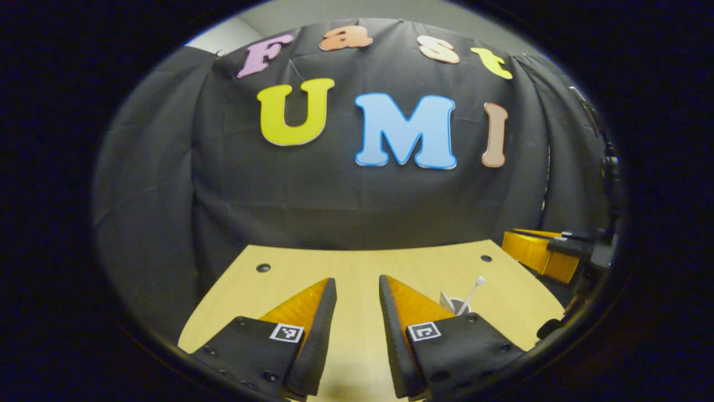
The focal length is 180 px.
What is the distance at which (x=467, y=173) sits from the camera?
0.752 meters

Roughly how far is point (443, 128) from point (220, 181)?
116.0 centimetres

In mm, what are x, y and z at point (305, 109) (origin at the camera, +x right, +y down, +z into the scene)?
(-226, -477, 662)

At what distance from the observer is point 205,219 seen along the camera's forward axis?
2.587 feet

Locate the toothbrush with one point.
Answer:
(478, 283)

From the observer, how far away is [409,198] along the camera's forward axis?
30.96 inches

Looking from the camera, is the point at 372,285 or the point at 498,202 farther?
the point at 498,202

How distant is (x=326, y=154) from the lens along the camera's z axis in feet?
2.425

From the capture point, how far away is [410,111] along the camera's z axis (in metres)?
0.644

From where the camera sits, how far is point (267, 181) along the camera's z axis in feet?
2.510

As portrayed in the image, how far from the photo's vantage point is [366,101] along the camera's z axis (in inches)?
25.31

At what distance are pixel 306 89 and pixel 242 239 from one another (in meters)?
0.919

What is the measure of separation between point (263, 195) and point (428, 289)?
86.9cm

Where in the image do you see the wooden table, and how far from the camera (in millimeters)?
(357, 259), 807 millimeters

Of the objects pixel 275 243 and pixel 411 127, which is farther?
pixel 275 243

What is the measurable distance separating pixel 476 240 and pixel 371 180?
27.94 inches

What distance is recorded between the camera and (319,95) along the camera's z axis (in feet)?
2.078

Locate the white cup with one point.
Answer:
(458,306)

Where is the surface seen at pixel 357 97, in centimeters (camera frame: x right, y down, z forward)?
(0.3, -52.5, 64.1)
